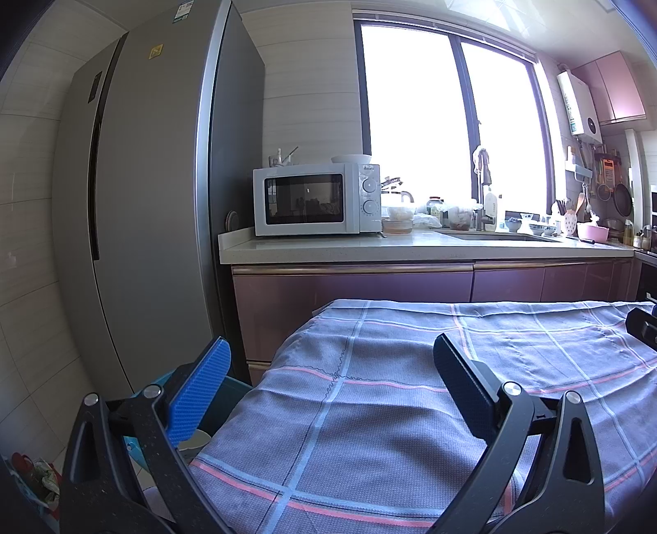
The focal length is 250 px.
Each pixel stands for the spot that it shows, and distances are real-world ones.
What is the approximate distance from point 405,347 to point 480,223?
44.59 inches

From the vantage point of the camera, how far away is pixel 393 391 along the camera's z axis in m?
0.242

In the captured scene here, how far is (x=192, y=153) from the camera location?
0.548 m

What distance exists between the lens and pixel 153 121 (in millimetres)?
521

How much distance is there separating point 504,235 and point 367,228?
836mm

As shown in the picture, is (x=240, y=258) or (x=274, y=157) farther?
(x=274, y=157)

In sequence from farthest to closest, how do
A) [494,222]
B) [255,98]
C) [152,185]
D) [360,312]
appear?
[494,222]
[255,98]
[152,185]
[360,312]

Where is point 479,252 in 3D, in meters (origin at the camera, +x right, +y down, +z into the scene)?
(0.456, -0.041, 0.682)

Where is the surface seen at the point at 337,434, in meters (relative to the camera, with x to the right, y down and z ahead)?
(0.006, 0.149, 0.187)

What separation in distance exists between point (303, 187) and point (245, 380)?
729 millimetres

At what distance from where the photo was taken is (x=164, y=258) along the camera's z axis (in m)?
0.611

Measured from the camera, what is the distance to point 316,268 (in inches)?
27.77

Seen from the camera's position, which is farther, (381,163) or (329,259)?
(381,163)

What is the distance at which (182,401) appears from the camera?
0.066 m

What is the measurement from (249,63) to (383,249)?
1.002 m

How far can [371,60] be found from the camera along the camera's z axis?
114.6 cm

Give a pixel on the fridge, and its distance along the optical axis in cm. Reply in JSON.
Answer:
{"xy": [144, 206], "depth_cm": 57.8}

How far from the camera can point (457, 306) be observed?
17.81 inches

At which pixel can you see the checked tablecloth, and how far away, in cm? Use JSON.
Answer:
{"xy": [370, 411], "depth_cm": 20.9}
